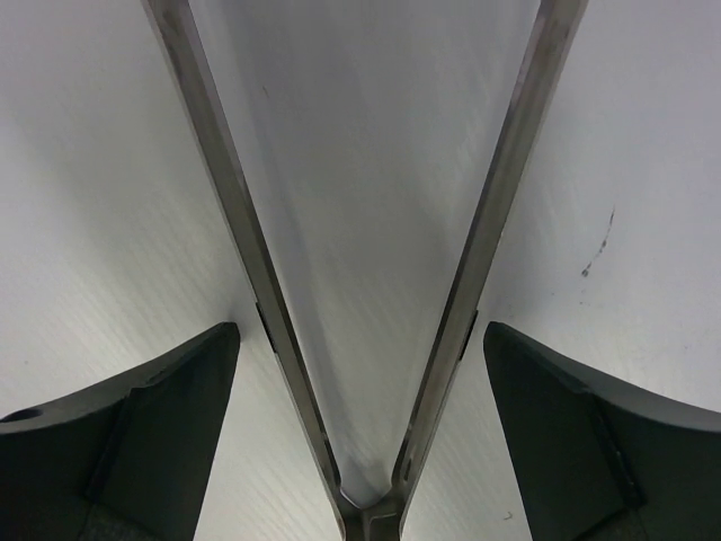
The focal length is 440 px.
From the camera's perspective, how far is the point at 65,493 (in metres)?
0.07

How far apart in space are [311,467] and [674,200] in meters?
0.16

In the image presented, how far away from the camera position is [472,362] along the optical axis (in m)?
0.16

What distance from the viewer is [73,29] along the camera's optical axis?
111 mm

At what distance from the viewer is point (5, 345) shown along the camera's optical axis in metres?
0.15

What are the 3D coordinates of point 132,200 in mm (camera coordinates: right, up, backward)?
(-69, 22, -130)

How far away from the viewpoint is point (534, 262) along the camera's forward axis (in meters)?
0.14

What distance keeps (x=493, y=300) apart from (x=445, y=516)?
4.25 inches

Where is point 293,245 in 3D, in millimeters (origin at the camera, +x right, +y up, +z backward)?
(-22, 9, -138)

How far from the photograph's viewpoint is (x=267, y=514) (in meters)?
0.19

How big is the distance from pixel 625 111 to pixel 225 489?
197 millimetres

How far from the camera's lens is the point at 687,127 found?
0.13m

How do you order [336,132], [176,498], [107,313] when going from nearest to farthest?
[176,498] < [336,132] < [107,313]

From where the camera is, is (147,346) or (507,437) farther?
(147,346)

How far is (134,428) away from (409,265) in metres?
0.09

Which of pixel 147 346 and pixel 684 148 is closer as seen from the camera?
pixel 684 148

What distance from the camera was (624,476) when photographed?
70 millimetres

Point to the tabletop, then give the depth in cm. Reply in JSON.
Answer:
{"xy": [68, 169], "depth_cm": 12.5}
